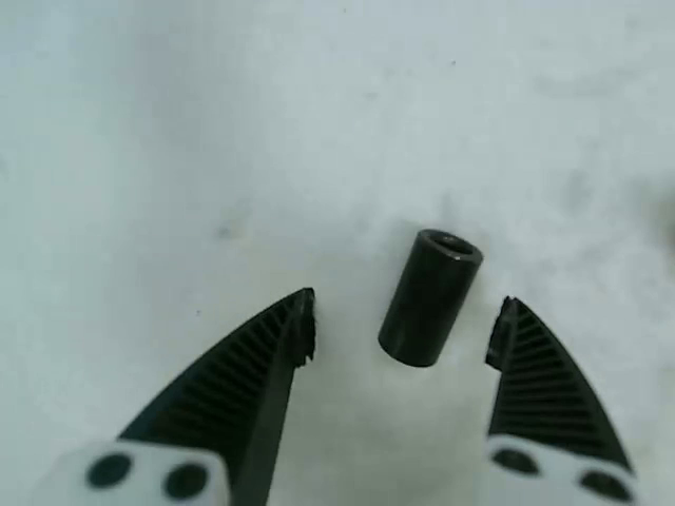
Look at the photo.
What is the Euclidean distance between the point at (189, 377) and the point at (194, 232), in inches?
About 2.9in.
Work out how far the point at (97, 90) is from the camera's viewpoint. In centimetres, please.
About 16.4cm.
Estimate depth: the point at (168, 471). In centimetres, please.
Roughly 7.4cm.
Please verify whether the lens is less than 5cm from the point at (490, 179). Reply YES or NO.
NO
